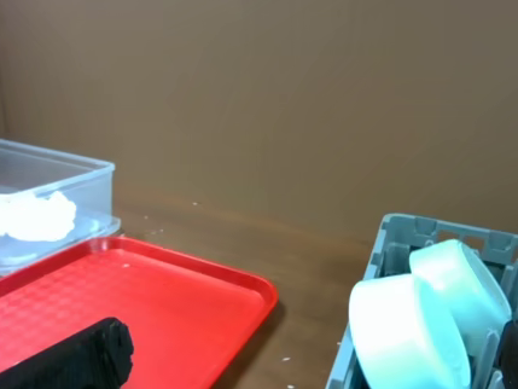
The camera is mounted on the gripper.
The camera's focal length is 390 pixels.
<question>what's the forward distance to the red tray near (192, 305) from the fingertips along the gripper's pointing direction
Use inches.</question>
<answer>Approximately 11.5 inches</answer>
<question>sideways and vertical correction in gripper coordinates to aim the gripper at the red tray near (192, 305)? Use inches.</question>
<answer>Left: 5.7 inches, then down: 9.4 inches</answer>
